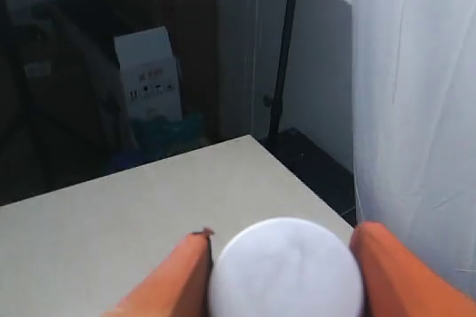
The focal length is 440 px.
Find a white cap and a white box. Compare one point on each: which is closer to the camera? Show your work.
White cap: pixel (286, 295), depth: about 10.2 cm
White box: pixel (146, 72), depth: about 155.4 cm
Depths: 10.2 < 155.4
Closer: white cap
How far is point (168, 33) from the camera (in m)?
1.707
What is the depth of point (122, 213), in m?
0.766
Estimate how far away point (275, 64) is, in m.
1.561
